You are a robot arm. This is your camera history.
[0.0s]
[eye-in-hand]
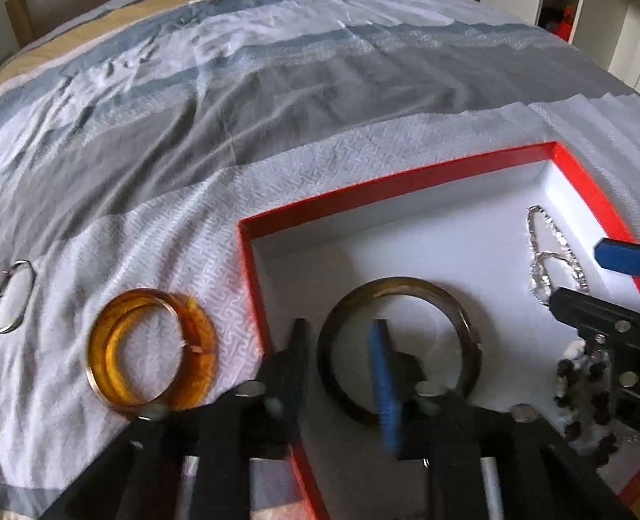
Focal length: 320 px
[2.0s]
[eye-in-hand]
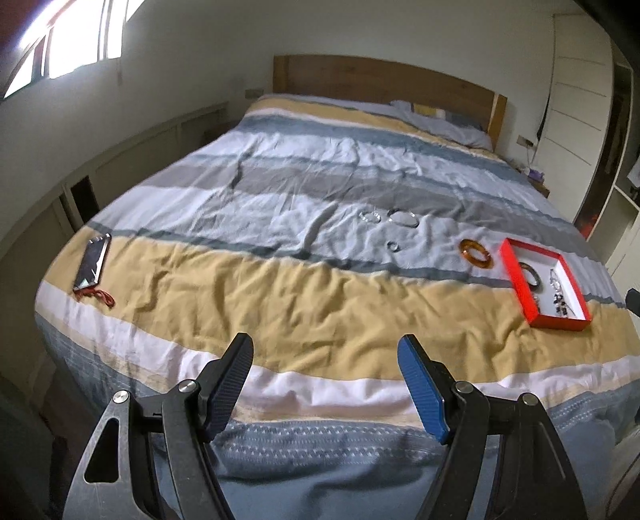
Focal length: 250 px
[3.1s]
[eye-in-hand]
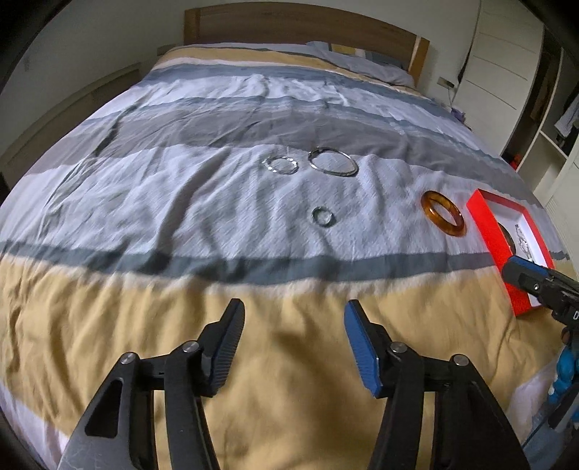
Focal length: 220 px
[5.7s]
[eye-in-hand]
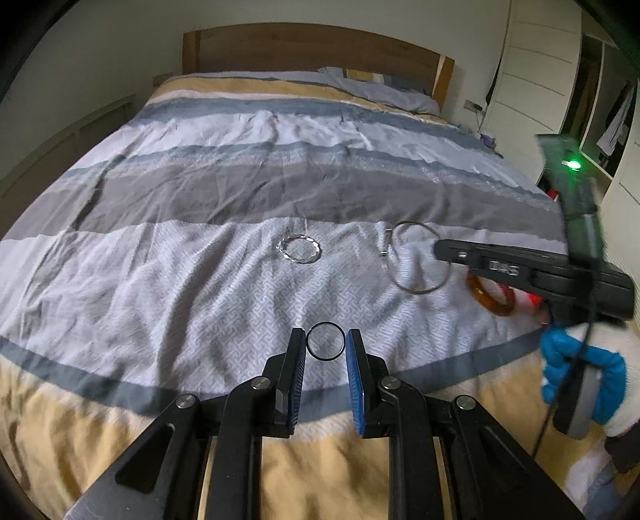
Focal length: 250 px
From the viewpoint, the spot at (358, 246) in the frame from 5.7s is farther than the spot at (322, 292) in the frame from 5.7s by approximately 4.6 centimeters.
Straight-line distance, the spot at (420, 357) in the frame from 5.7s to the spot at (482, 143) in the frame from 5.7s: 124.8 centimeters.
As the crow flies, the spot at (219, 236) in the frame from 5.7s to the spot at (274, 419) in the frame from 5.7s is 21.2 centimeters.
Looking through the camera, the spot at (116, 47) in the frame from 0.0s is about 53.6 centimeters away.
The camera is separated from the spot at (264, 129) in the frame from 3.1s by 31.9 centimeters.
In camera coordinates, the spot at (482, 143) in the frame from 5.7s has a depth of 92.1 centimeters.
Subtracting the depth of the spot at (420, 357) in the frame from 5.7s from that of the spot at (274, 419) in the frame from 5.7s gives -11.4 centimeters.
